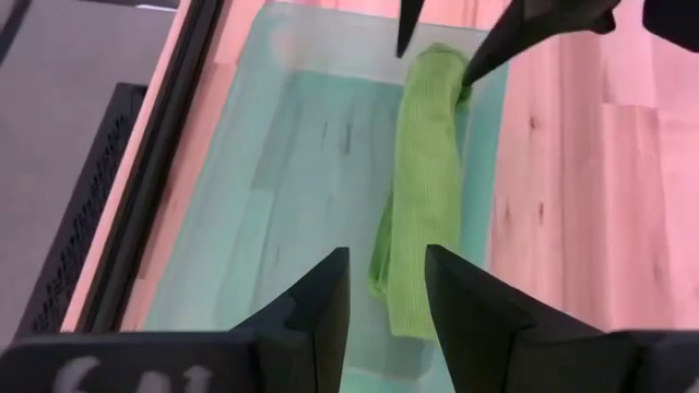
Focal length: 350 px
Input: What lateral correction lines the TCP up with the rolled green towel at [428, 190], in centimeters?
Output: 4.0 cm to the right, more or less.
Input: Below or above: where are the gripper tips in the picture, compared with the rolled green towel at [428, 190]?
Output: The gripper tips appear below the rolled green towel at [428, 190] in the picture.
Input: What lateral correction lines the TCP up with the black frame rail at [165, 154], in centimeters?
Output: 16.8 cm to the left, more or less.
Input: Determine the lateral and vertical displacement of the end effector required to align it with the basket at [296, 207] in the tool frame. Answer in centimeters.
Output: The gripper should go 5.6 cm to the left and 4.8 cm down.
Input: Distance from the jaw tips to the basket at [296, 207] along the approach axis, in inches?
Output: 6.7 in from the fingertips.
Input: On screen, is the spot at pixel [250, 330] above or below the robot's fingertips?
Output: In the picture, the spot at pixel [250, 330] is below the robot's fingertips.
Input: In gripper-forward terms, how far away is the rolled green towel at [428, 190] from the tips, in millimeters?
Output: 128 mm along the approach axis.
